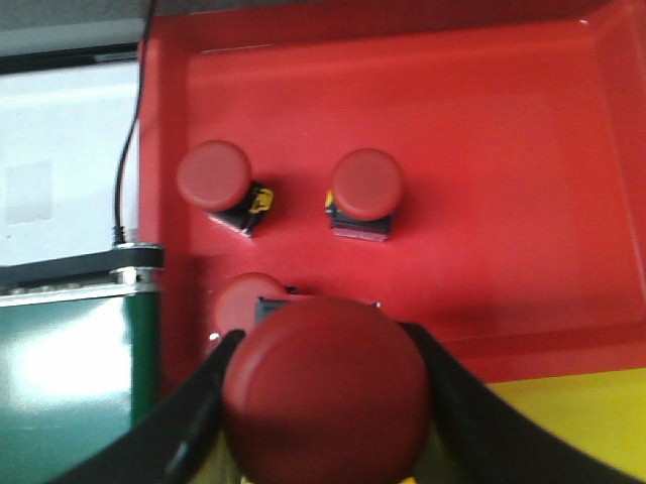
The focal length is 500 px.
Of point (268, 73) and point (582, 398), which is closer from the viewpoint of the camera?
point (582, 398)

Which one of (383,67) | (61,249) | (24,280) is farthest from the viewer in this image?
(383,67)

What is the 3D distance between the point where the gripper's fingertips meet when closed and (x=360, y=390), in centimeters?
3.4

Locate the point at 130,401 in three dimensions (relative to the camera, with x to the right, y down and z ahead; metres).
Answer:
(-0.091, 0.082, 0.240)

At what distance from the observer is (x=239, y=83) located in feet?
1.144

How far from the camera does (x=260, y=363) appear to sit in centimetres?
8.4

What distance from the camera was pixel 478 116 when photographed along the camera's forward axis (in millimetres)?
339

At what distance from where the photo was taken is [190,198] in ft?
0.833

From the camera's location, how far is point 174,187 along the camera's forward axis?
0.319 meters

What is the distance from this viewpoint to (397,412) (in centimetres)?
8.3

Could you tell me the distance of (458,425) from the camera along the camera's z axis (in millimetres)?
74

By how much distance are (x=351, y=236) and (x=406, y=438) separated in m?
0.238

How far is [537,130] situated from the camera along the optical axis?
1.101ft

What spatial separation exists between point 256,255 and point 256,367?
238mm

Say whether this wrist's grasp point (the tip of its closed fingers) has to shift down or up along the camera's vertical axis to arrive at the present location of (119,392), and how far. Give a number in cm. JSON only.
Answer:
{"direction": "down", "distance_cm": 4.6}

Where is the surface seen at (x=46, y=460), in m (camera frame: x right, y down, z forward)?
(-0.128, 0.108, 0.235)

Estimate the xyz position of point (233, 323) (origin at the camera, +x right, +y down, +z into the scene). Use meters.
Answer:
(-0.041, 0.044, 0.238)

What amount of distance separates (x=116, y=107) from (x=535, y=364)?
1.031 feet

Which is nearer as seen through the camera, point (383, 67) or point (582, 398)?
point (582, 398)

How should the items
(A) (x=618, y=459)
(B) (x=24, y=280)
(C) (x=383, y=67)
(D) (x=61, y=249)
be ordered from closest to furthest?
(B) (x=24, y=280), (A) (x=618, y=459), (D) (x=61, y=249), (C) (x=383, y=67)

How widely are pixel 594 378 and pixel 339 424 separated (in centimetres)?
27.7

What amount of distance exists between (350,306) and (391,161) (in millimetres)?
172

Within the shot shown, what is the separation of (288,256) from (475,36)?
0.203 meters

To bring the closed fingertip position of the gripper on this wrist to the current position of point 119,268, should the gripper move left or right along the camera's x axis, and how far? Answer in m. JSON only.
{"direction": "left", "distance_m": 0.104}

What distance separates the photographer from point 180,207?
32.2 centimetres

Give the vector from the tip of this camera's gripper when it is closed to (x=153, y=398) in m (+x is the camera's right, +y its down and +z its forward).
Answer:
(-0.086, 0.052, 0.133)

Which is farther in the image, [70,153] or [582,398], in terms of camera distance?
[70,153]
